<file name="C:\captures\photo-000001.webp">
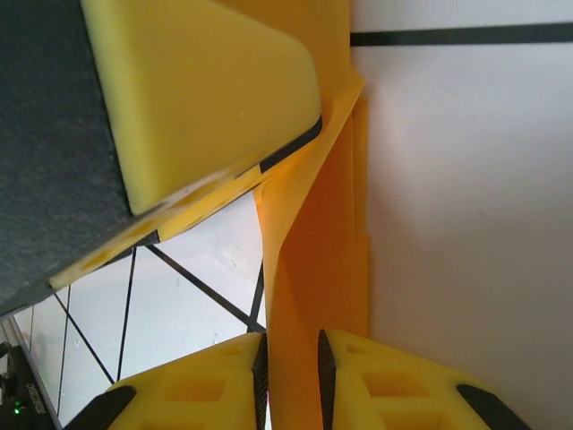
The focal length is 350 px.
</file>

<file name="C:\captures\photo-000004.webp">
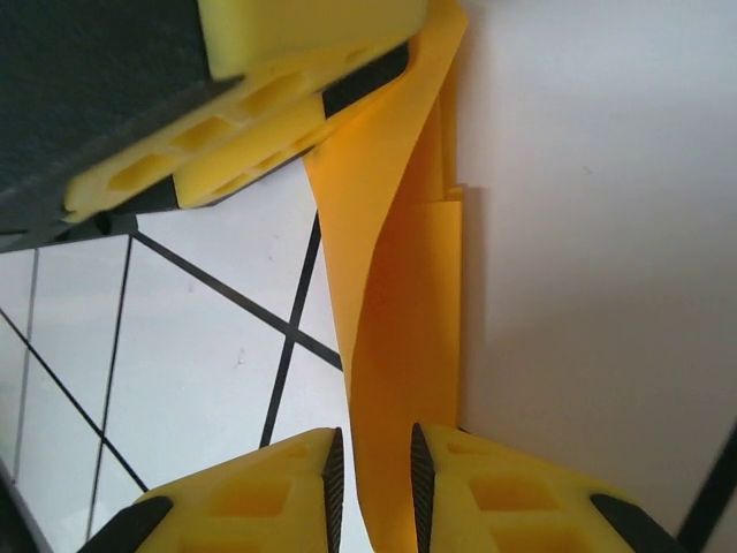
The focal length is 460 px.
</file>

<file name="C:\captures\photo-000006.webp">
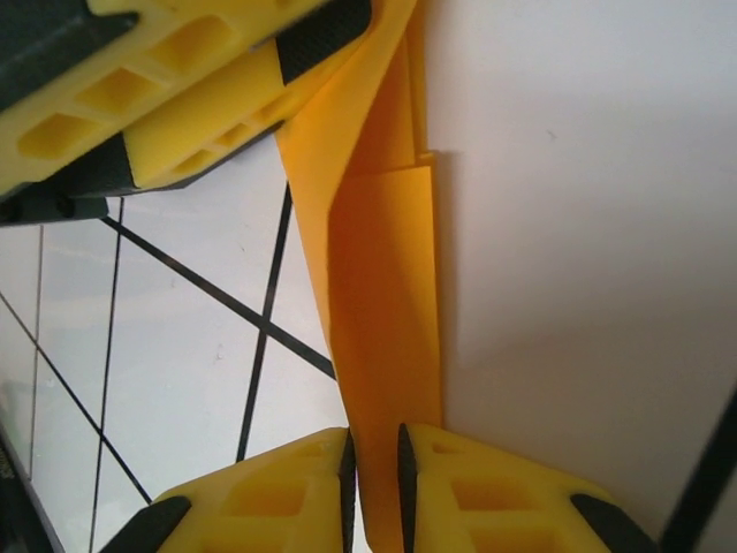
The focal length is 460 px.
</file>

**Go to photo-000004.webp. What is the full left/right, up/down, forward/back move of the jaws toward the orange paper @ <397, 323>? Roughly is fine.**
You'd move 0 cm to the right, 2 cm up and 2 cm forward.

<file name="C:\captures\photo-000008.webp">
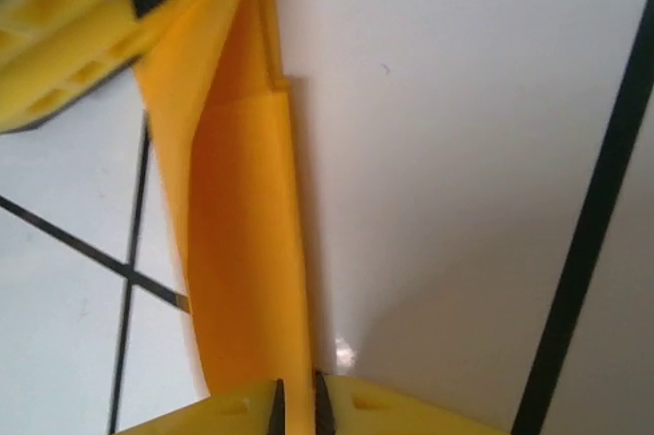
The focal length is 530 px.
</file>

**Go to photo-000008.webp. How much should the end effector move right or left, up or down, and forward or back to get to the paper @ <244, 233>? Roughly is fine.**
You'd move 1 cm to the left, 2 cm up and 3 cm forward.

